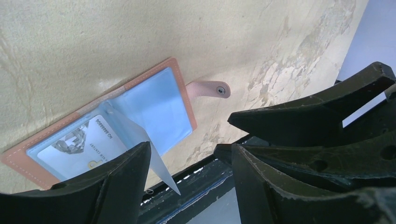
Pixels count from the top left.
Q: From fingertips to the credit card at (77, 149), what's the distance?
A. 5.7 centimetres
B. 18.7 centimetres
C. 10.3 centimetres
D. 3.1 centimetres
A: C
